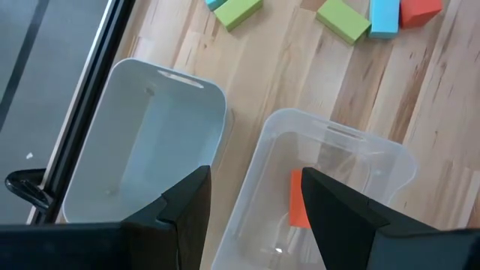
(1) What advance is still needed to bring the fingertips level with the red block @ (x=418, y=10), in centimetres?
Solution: Close to 20.5 centimetres.
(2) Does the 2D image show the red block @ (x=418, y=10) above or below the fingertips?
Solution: The red block @ (x=418, y=10) appears above the fingertips in the 2D image.
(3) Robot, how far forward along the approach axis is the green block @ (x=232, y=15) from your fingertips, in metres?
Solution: 0.259 metres.
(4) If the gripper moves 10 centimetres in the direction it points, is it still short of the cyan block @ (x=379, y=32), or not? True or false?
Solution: True.
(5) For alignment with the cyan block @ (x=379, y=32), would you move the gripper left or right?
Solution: My answer: right.
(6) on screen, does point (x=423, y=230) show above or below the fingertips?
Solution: In the picture, point (x=423, y=230) is below the fingertips.
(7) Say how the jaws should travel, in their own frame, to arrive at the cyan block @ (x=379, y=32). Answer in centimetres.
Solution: Move 15.4 centimetres right, 7.5 centimetres up and 21.9 centimetres forward.
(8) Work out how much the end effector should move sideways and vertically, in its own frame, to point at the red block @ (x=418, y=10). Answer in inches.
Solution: The sideways and vertical offset from the gripper's axis to the red block @ (x=418, y=10) is 7.4 inches right and 3.8 inches up.
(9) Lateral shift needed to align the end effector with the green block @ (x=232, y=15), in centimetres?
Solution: Estimate: 2.3 centimetres left.
